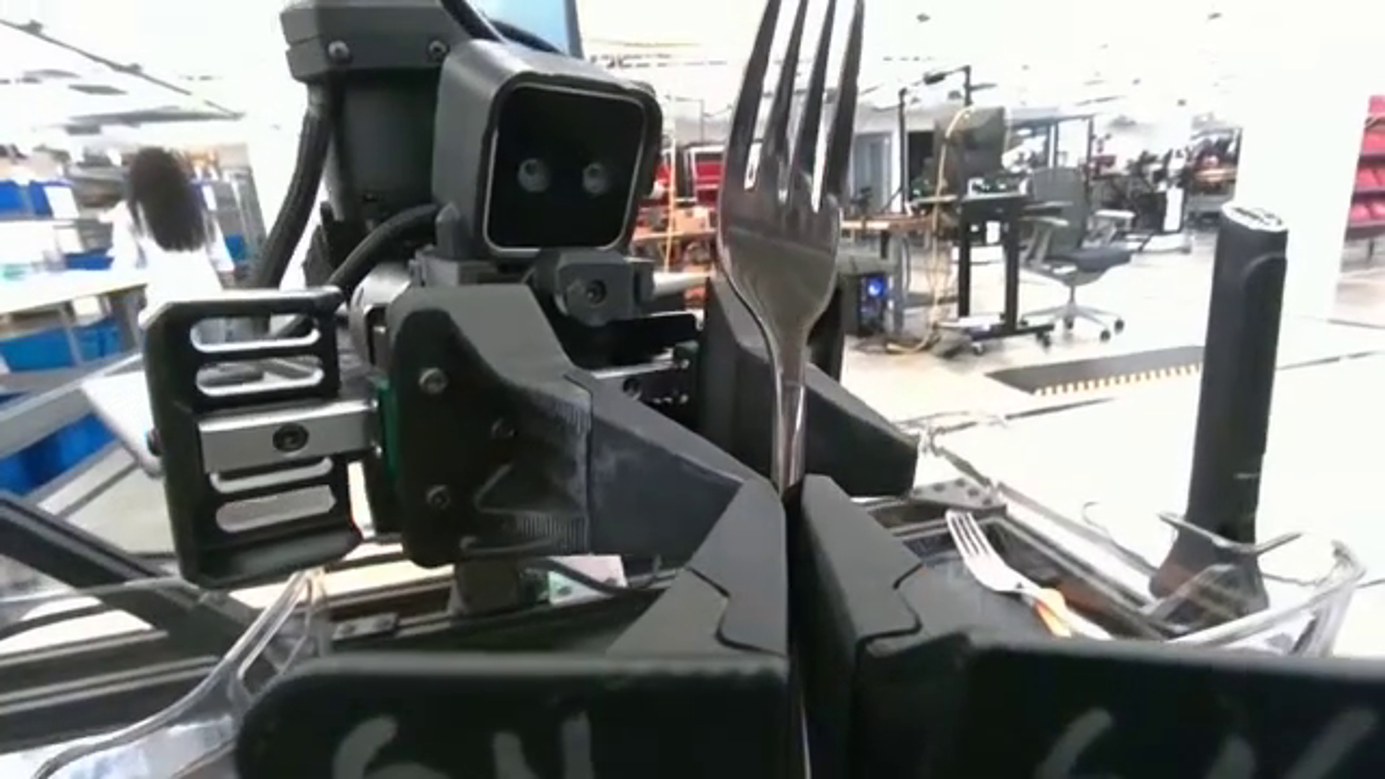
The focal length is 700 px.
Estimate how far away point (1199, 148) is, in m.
4.932
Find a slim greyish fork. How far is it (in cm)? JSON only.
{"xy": [782, 213], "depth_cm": 12.5}
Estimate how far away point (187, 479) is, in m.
0.134
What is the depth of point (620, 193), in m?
0.199
